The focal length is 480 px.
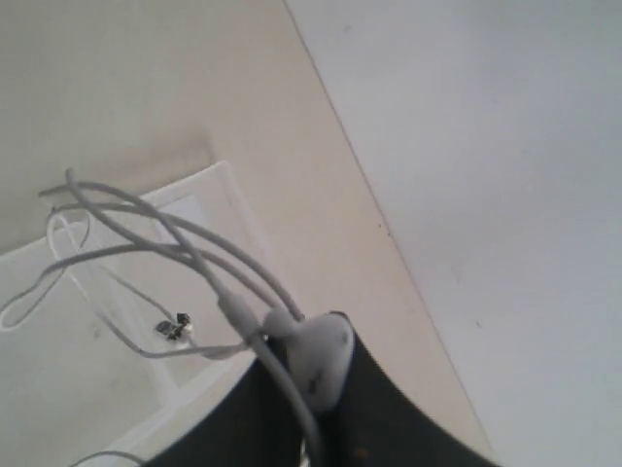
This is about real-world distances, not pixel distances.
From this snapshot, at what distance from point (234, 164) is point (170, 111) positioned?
5.4cm

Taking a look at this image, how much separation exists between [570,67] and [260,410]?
257mm

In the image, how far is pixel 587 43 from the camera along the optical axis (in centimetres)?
24.7

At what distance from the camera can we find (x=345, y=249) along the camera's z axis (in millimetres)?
378

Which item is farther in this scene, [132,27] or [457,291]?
[457,291]

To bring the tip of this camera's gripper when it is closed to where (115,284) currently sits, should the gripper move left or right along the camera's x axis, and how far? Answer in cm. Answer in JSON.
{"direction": "left", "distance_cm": 10.8}

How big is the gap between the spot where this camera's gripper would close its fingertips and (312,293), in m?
0.23

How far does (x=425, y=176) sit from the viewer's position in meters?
0.35

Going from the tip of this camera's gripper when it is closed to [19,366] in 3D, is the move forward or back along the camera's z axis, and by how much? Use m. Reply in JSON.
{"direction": "forward", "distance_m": 0.109}

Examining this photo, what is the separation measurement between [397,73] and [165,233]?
18.7 centimetres

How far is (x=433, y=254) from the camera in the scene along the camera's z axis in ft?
1.23

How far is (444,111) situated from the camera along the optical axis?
0.32 m

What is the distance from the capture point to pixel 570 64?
256mm

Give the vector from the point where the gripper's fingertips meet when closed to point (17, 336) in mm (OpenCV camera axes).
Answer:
(-141, 24, 110)

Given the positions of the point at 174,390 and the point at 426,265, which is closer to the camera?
the point at 174,390

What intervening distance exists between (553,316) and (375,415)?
11.63 inches

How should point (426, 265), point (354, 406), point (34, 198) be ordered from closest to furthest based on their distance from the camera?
point (354, 406)
point (34, 198)
point (426, 265)

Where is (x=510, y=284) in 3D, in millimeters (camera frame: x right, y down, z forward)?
(140, 49, 336)

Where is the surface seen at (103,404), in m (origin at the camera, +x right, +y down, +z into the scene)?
(-0.106, 0.097, 0.248)

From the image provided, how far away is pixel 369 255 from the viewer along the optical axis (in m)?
0.39

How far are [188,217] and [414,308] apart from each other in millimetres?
217

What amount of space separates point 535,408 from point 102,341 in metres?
0.31

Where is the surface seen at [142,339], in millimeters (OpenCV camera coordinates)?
(-92, 69, 267)

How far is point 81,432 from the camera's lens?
239 mm

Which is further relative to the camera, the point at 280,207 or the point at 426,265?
the point at 426,265

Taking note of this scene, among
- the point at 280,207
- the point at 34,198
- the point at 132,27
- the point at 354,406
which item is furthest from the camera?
the point at 280,207

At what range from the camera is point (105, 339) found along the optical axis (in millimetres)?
255
